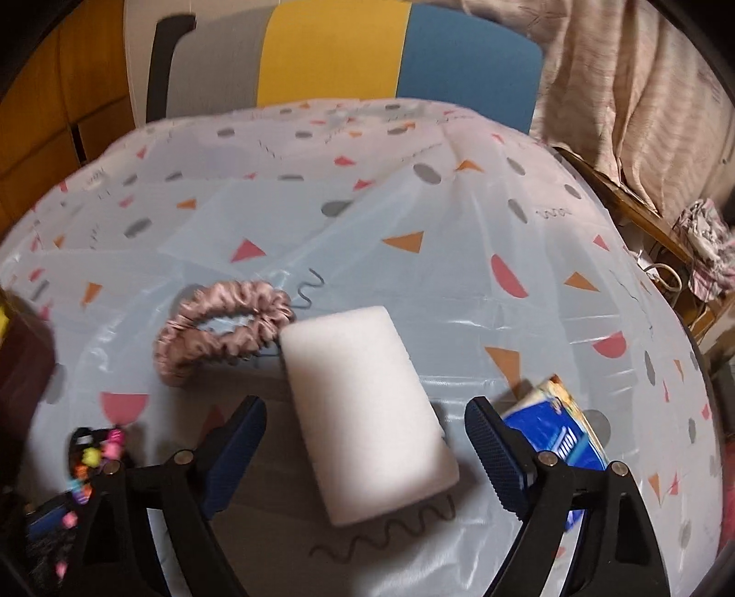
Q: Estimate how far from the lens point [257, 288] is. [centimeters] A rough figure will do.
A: about 14 centimeters
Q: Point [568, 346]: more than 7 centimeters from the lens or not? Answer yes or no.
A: yes
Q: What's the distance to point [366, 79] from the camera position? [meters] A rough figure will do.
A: about 0.52 meters
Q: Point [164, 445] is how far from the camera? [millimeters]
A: about 105 millimeters
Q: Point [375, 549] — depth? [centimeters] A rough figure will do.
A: about 9 centimeters
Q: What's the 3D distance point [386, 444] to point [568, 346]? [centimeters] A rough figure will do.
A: about 15 centimeters
